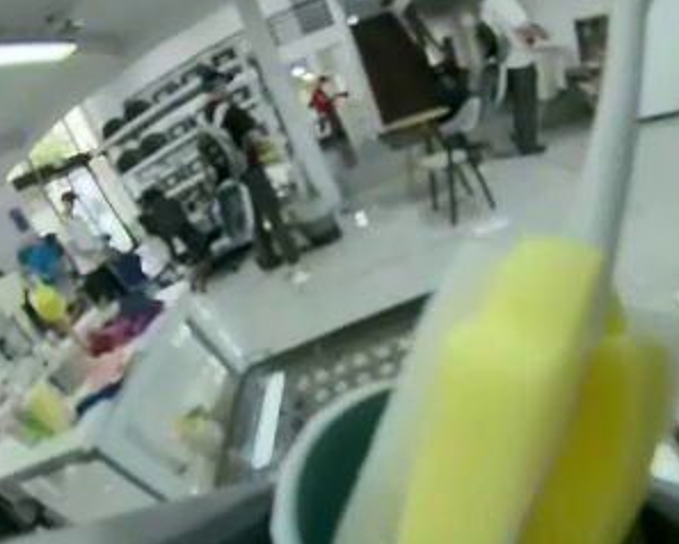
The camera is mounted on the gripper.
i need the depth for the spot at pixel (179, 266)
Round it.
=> It's about 3.6 metres away.
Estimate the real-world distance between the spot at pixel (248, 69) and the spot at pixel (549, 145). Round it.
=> Roughly 3.1 metres in a straight line.
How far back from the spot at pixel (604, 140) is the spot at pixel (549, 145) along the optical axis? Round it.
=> 2.9 metres farther.
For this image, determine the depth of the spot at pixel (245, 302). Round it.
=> Approximately 2.8 metres.
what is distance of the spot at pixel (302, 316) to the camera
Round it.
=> Maybe 2.2 metres.
